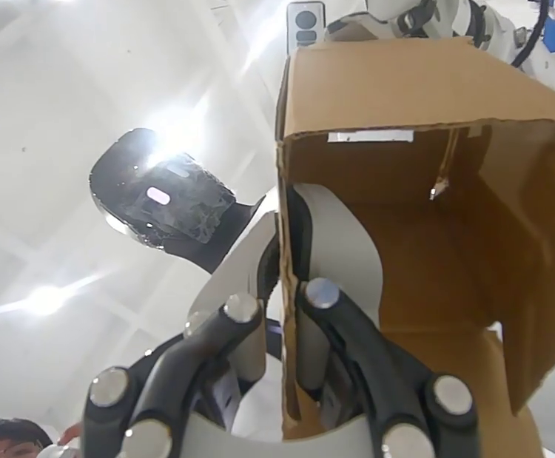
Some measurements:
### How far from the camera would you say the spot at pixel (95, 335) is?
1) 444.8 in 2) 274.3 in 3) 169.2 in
3

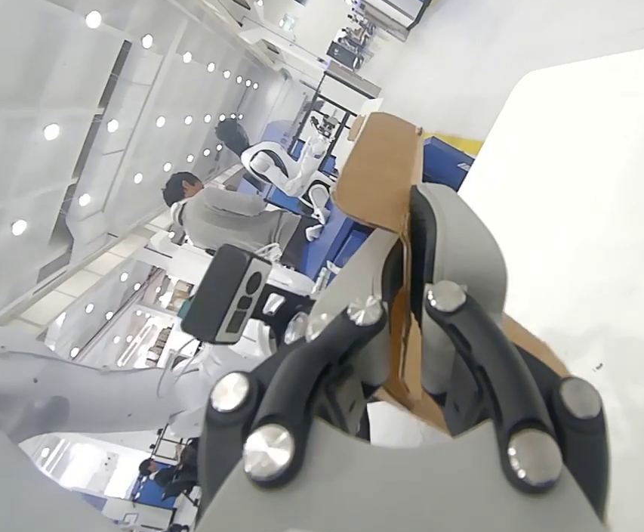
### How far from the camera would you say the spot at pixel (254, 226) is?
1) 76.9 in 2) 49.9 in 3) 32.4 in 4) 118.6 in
1

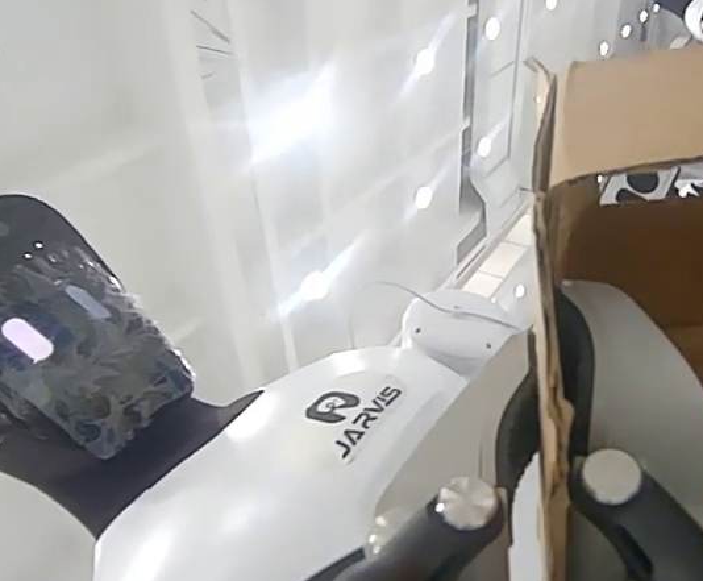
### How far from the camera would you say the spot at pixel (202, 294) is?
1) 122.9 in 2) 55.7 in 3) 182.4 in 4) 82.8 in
3

